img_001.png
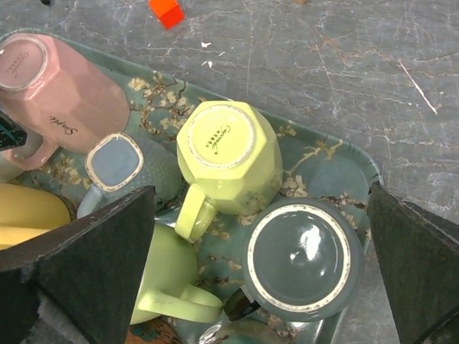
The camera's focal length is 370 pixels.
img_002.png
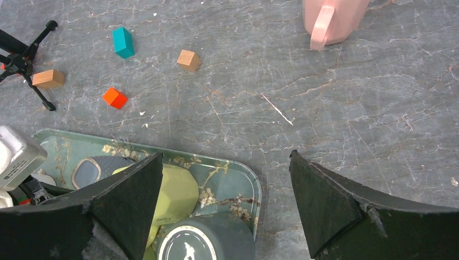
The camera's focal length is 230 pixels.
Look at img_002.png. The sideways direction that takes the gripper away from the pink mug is left.
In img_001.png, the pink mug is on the left.
